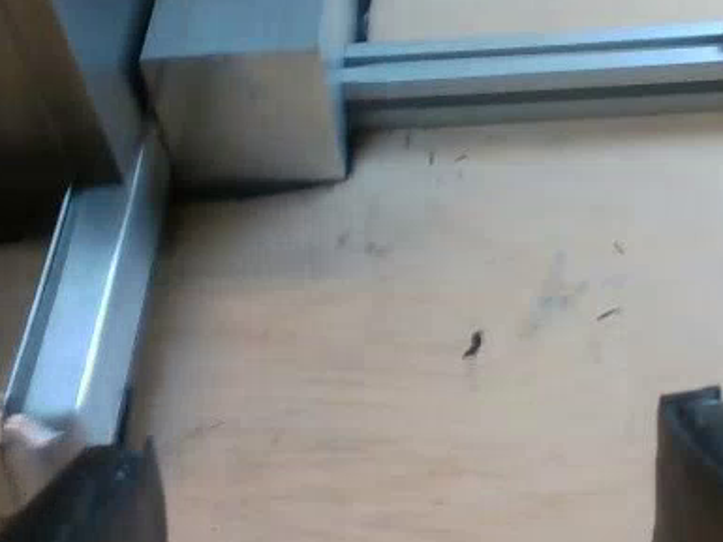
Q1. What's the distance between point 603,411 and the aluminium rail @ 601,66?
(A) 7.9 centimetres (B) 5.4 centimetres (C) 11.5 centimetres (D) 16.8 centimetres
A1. D

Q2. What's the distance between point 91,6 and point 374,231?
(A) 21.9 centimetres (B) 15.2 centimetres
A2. B

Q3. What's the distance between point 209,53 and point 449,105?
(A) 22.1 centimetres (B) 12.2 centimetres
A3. B

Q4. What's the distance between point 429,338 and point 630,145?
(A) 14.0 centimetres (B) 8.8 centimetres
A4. A

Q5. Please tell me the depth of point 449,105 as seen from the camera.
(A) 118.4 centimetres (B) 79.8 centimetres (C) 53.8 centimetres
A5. C

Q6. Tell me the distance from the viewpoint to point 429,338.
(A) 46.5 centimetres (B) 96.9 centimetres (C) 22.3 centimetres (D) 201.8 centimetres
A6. A

